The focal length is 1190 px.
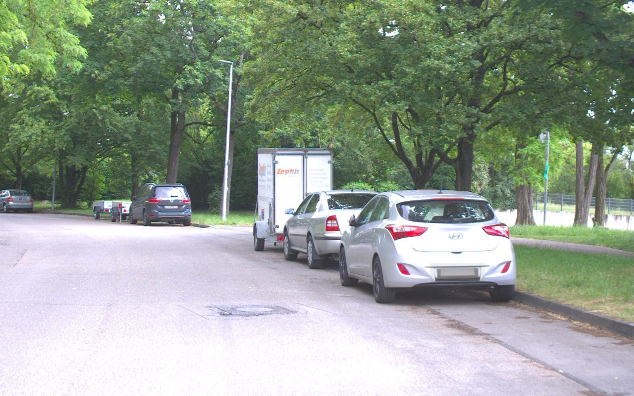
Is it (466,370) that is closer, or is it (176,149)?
(466,370)

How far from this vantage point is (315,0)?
2569 cm

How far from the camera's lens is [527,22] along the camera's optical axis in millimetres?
22439

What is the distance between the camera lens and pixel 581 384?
9.40 metres

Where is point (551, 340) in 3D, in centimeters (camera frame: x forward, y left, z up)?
(1196, -235, -142)

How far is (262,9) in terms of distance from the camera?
25.0 metres

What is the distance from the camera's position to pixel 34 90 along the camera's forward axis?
69240 millimetres

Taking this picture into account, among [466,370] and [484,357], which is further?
[484,357]

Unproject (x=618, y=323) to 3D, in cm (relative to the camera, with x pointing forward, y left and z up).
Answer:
(1236, -313, -129)

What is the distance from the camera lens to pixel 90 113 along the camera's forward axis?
60.7 m

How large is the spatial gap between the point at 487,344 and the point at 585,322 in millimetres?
2120

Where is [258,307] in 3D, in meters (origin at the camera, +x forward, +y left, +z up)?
(14.77, 0.72, -1.36)

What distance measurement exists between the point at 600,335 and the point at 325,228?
384 inches

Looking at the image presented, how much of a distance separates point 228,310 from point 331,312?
4.13 ft

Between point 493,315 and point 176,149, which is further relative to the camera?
point 176,149

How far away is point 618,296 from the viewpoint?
14170 millimetres

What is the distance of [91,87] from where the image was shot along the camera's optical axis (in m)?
61.7

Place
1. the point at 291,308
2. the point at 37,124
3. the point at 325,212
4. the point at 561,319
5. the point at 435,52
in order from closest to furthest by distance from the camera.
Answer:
1. the point at 561,319
2. the point at 291,308
3. the point at 325,212
4. the point at 435,52
5. the point at 37,124

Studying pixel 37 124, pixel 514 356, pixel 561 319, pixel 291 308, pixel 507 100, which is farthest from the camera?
pixel 37 124

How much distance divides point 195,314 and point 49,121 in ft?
185

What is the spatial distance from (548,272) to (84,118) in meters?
54.0

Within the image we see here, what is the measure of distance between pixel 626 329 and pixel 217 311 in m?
4.87

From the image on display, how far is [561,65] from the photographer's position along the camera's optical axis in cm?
3018
